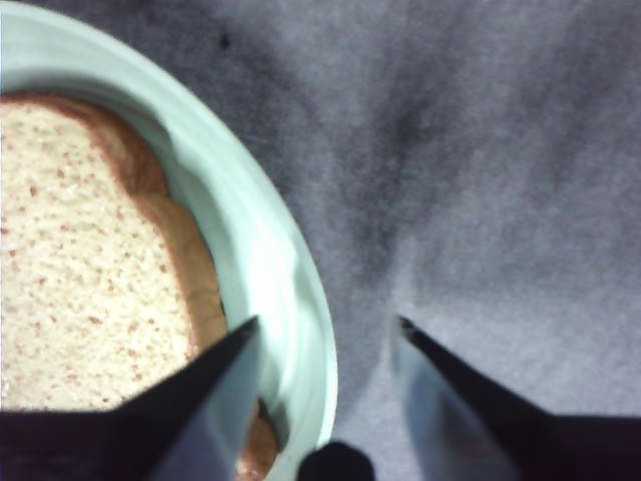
depth at the bread at (79, 271): 0.15 m
pixel (558, 290) distance to camera: 0.13 m
